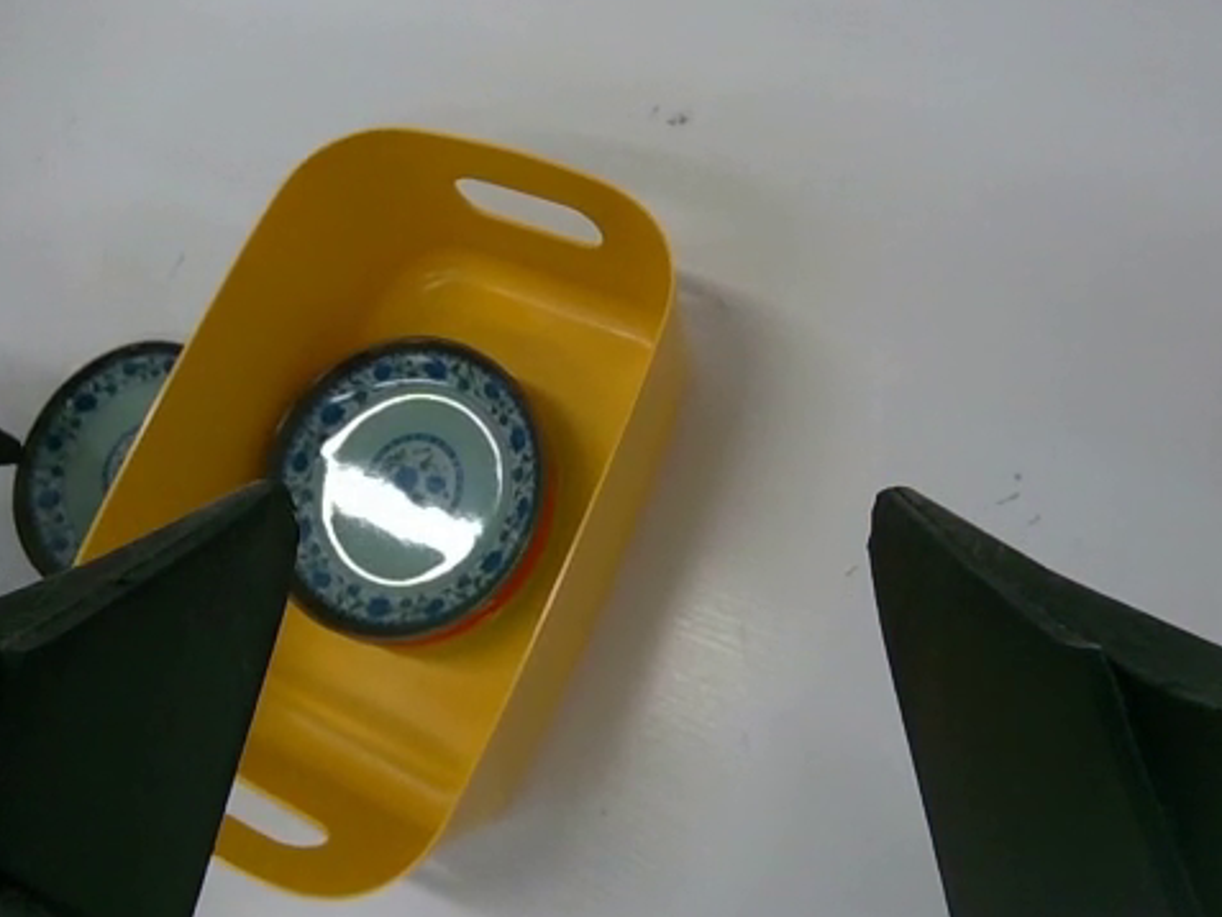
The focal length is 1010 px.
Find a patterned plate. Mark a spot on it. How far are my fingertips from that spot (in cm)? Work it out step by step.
Where the fingertips would meet: at (577, 506), depth ≈ 14.9 cm
Patterned plate: at (408, 462), depth ≈ 50.0 cm
Ahead = object depth − fingertip depth = 50.0 − 14.9 = 35.1 cm
Right of the fingertips ≈ -9.7 cm
Down from the fingertips ≈ 2.3 cm
Distance = √(ahead² + right² + down²) = √(35.1² + (-9.7)² + 2.3²) = 36.5 cm
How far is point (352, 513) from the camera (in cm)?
49.8
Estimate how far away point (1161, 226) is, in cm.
49.3
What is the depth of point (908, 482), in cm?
48.2
